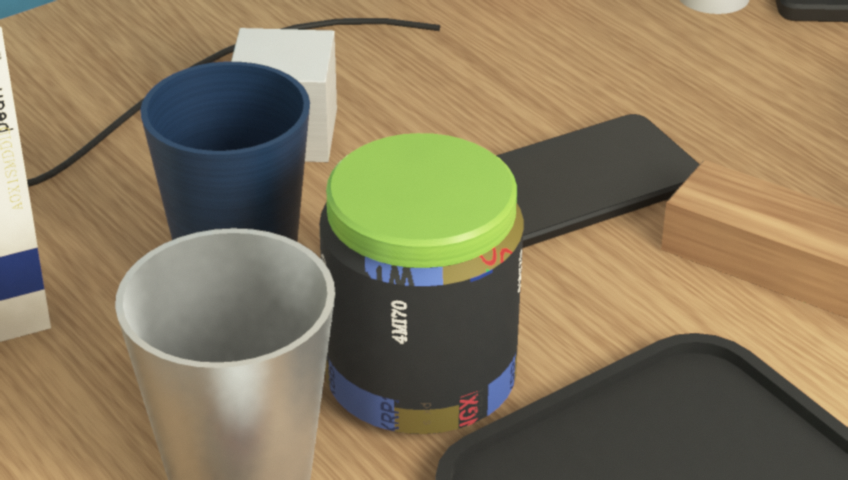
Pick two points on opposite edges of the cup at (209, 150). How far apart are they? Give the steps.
Real size: about 7.1 cm
Endpoints: (149, 149), (305, 152)
Apparent size = sqrt((305 - 149)^2 + (152 - 149)^2) = 156 px
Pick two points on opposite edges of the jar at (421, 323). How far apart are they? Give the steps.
Real size: about 13.3 cm
Endpoints: (421, 133), (421, 433)
Apparent size = 433 - 133 = 300 px
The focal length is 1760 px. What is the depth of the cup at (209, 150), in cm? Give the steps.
Depth = focal length * real size / apparent size = 1760 * 7.1 / 156 = 80.1 cm
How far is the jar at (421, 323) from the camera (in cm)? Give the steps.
Depth = focal length * real size / apparent size = 1760 * 13.3 / 300 = 78.0 cm
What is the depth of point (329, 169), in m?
0.955
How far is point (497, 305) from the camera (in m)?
0.758
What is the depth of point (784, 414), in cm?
79.9
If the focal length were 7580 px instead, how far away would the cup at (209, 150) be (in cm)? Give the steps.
Depth = focal length * real size / apparent size = 7580 * 7.1 / 156 = 345.0 cm
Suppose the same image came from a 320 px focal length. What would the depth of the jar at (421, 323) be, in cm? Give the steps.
Depth = focal length * real size / apparent size = 320 * 13.3 / 300 = 14.2 cm
